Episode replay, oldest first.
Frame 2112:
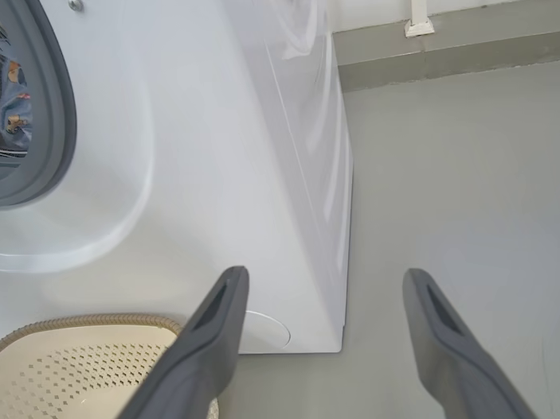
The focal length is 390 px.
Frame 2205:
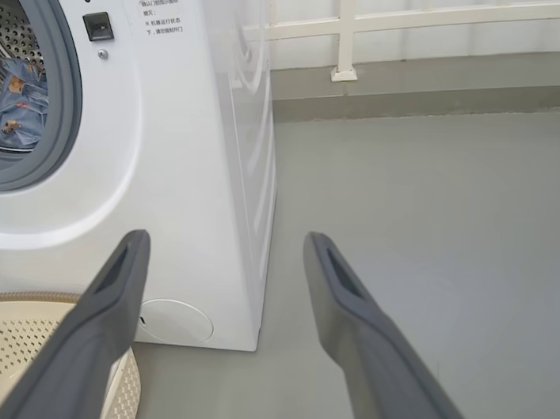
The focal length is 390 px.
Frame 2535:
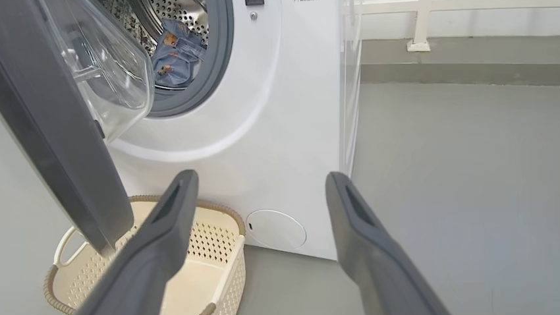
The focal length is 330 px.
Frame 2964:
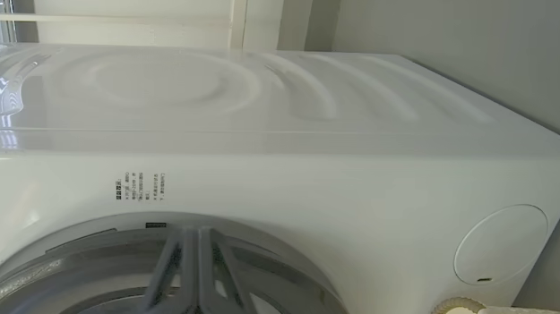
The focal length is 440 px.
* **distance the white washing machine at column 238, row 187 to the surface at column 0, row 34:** 99.9 cm
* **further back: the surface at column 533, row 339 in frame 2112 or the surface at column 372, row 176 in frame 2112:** the surface at column 372, row 176 in frame 2112
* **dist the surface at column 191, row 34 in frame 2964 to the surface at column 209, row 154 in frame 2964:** 86.9 cm
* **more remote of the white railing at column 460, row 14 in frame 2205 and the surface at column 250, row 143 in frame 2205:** the white railing at column 460, row 14 in frame 2205
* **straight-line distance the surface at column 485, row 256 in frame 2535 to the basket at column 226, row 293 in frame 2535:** 43.3 cm
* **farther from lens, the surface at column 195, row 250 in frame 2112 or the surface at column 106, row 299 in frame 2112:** the surface at column 106, row 299 in frame 2112
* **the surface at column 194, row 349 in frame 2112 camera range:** 7.4 cm
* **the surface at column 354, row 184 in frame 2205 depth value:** 87.2 cm
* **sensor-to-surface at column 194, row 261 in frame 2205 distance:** 42.9 cm
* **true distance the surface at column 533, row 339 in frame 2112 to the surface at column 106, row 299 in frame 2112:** 48.6 cm
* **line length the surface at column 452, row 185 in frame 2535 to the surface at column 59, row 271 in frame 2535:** 74.4 cm
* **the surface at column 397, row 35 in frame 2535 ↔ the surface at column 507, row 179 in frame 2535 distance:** 64.4 cm
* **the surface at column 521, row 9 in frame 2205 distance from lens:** 105.4 cm
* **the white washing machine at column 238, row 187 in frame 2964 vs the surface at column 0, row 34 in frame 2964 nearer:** the white washing machine at column 238, row 187 in frame 2964
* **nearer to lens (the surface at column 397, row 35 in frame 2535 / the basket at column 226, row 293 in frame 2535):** the basket at column 226, row 293 in frame 2535
